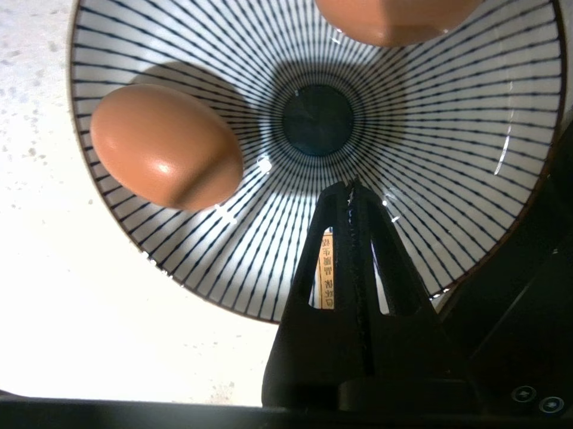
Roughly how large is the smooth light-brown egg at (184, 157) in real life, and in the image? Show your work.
True span ≈ 5.7 cm
Endpoints: (99, 103), (235, 190)
Span in the image = √((235 - 99)² + (190 - 103)²) = 161 px
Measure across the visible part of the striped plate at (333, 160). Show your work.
True span ≈ 18.0 cm
Endpoints: (86, 160), (547, 160)
Span in the image = 547 - 86 = 461 px
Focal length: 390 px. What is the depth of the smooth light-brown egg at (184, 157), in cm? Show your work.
Distance from the camera = focal length · true span / span in the image = 390 · 5.7 / 161 = 13.8 cm
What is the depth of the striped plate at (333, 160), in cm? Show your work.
Distance from the camera = focal length · true span / span in the image = 390 · 18.0 / 461 = 15.2 cm
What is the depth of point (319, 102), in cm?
16.3
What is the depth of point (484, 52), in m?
0.145
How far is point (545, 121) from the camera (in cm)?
14.8
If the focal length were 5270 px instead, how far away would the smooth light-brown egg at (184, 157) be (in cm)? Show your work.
Distance from the camera = focal length · true span / span in the image = 5270 · 5.7 / 161 = 186.6 cm
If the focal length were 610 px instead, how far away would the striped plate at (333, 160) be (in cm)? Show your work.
Distance from the camera = focal length · true span / span in the image = 610 · 18.0 / 461 = 23.8 cm
